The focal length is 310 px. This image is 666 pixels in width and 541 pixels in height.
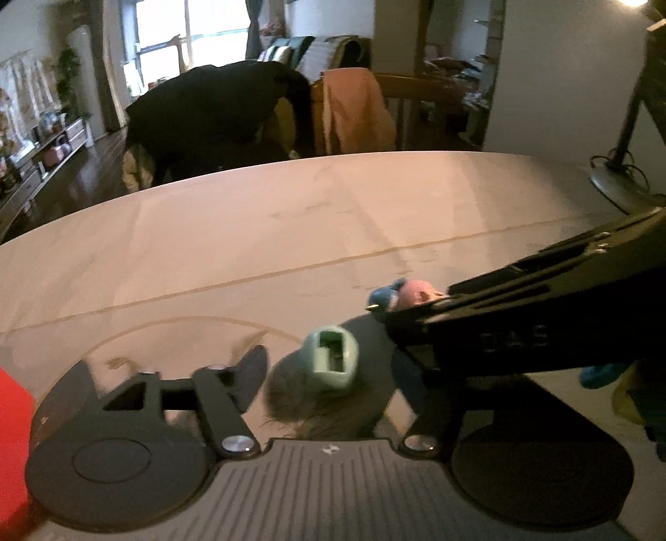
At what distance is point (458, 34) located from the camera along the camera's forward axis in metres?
3.043

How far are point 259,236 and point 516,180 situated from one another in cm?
33.2

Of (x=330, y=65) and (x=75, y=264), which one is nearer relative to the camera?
(x=75, y=264)

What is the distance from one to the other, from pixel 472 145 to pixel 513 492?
3.170 meters

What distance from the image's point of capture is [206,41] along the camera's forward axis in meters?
3.190

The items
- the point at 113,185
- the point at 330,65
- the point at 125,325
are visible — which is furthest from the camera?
the point at 113,185

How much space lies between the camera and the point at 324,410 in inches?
5.79

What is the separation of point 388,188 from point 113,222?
0.291 m

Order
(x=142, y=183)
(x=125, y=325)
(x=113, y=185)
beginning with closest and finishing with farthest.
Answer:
1. (x=125, y=325)
2. (x=142, y=183)
3. (x=113, y=185)

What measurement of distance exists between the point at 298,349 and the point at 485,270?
0.154m

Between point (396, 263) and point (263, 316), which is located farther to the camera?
point (396, 263)

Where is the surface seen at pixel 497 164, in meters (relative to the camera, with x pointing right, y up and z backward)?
(0.237, 0.160, -0.375)

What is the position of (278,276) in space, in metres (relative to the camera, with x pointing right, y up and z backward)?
(-0.036, 0.001, -0.214)

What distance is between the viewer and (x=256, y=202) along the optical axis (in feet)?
0.933

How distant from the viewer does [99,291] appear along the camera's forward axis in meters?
0.201

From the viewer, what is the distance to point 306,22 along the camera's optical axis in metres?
2.385

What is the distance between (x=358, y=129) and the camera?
83.8cm

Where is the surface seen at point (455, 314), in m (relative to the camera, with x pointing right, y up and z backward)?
(0.041, -0.012, -0.095)

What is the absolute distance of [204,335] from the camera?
0.584 ft

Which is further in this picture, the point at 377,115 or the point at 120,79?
the point at 120,79

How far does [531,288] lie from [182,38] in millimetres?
4829

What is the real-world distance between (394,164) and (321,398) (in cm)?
28.7

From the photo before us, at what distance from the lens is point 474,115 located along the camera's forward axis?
98.53 inches
